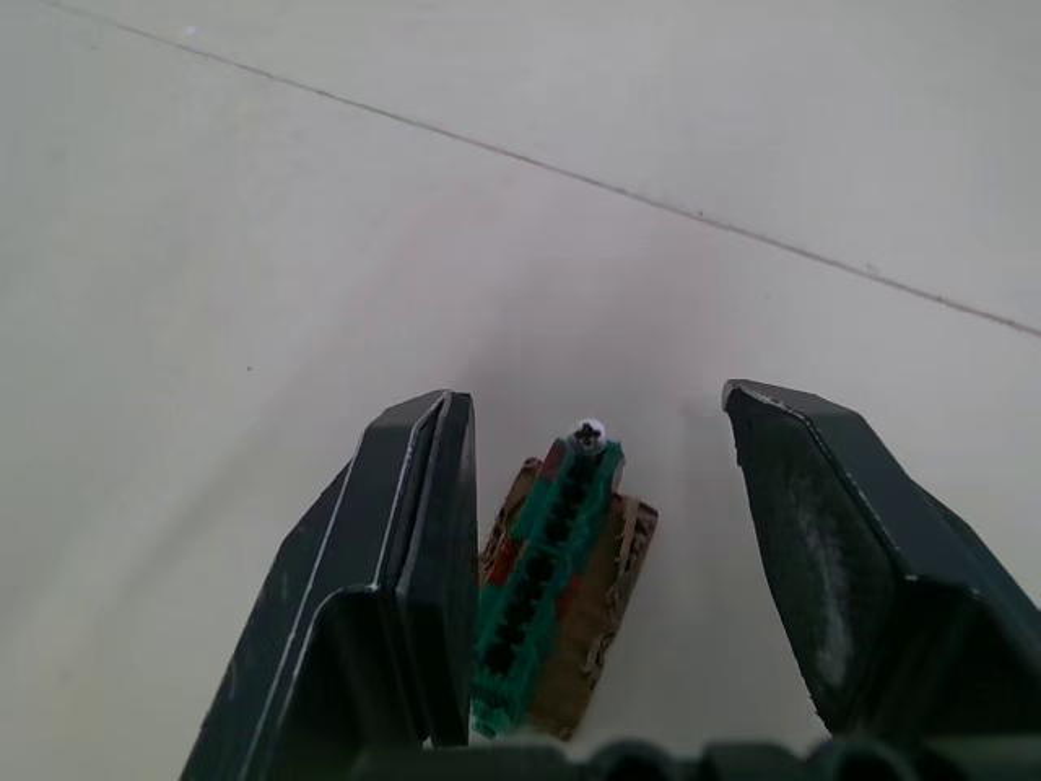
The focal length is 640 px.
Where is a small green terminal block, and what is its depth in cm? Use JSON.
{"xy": [544, 557], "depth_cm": 9.8}
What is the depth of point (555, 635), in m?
0.10
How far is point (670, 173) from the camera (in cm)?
15.8
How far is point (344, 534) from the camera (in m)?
0.06
